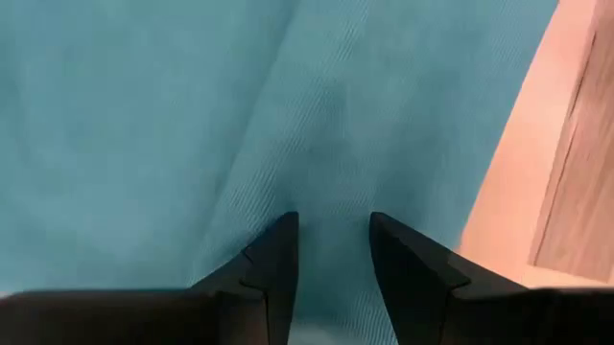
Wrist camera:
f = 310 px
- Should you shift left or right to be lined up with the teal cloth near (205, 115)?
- Looks like left.
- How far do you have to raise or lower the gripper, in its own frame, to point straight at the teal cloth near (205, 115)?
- Go 3.8 cm up.
